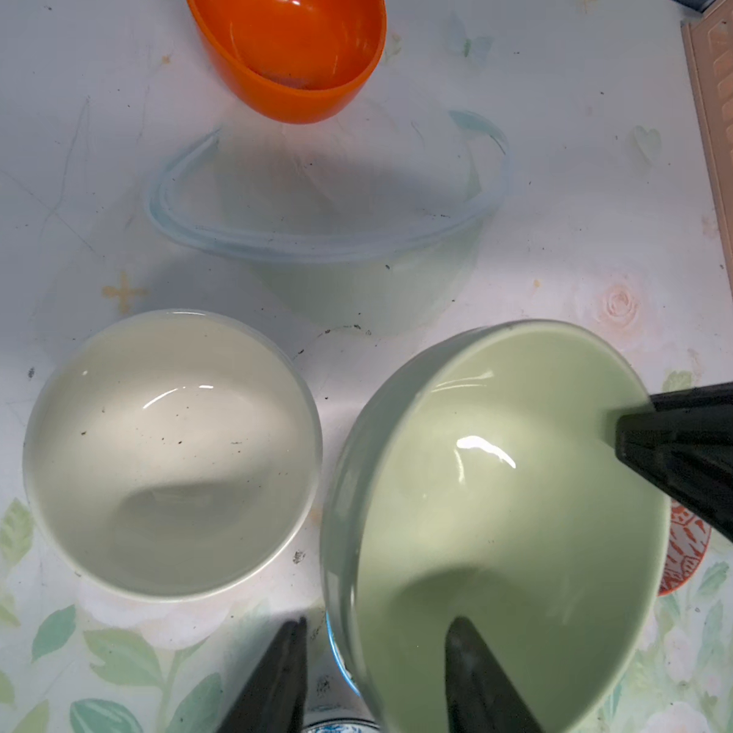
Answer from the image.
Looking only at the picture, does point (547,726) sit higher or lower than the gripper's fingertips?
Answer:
Lower.
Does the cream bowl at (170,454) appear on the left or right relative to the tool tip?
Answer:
Left.
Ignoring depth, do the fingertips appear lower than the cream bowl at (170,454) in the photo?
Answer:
Yes.
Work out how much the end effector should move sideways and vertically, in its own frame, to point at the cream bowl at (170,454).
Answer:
Left by 0.111 m and down by 0.041 m.
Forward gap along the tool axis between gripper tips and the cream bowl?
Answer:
0.121 m.
